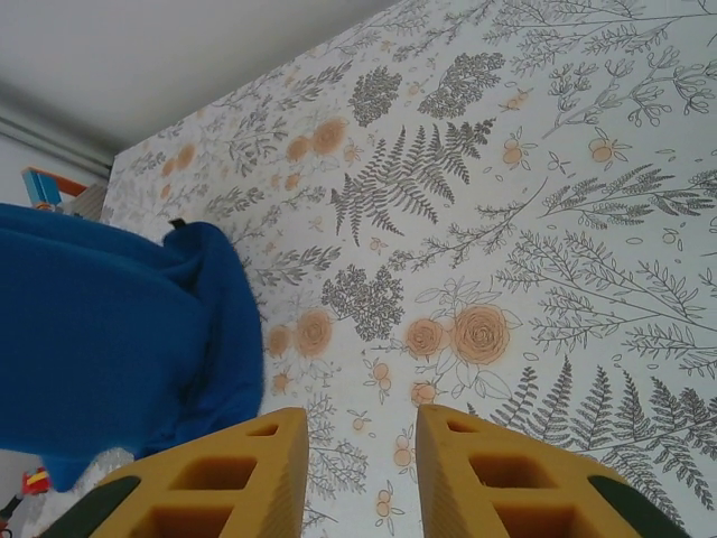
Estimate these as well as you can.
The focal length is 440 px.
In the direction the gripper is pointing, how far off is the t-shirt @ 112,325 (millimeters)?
220mm.

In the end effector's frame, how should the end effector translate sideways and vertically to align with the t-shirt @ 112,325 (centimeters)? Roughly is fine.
Left by 19cm and down by 12cm.

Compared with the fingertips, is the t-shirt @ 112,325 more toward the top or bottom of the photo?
Top.

